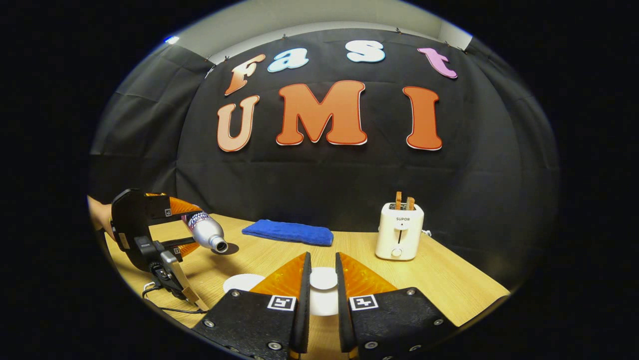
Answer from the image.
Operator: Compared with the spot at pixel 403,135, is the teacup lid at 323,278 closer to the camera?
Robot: Yes.
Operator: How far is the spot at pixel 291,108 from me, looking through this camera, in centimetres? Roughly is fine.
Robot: 62cm.
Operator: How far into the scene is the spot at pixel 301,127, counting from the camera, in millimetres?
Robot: 626mm.
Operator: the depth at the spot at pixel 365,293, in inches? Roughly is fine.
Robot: 3in.
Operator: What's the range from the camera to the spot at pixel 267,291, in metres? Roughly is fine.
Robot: 0.08m.
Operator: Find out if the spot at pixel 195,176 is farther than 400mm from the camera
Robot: Yes.
